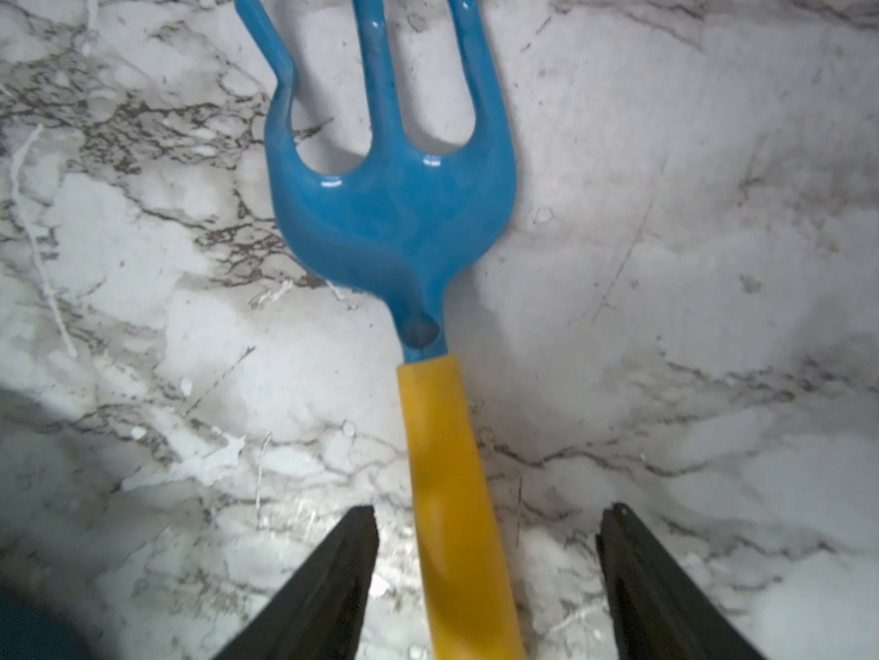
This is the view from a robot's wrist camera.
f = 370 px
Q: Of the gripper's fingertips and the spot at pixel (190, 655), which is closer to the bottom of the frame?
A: the spot at pixel (190, 655)
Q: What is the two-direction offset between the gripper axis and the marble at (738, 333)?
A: right 7.5 cm, up 3.5 cm
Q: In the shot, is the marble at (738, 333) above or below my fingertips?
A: above
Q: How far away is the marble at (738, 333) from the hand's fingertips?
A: 9.0 cm
